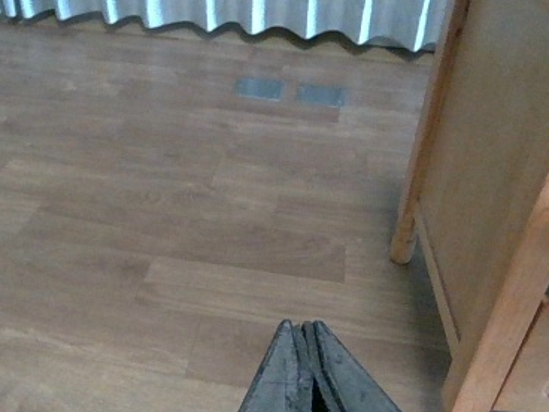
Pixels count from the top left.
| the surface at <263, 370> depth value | 8.3 cm. |
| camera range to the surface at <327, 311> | 87.4 cm. |
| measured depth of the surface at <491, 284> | 53.1 cm. |
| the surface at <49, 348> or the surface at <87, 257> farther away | The surface at <87, 257>. |
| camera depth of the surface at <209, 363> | 77.2 cm. |
